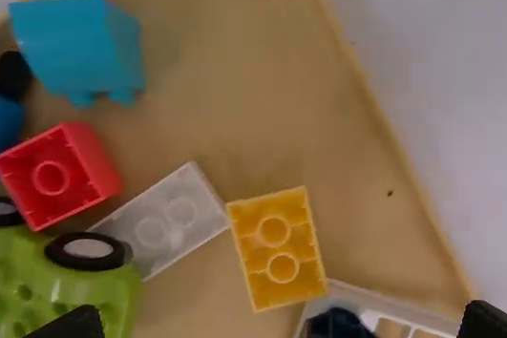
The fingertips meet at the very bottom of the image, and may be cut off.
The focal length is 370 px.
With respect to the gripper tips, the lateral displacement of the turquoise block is 6.7 cm left.
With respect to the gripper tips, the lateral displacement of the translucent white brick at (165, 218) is 4.9 cm left.
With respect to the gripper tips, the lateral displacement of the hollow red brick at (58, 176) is 8.9 cm left.
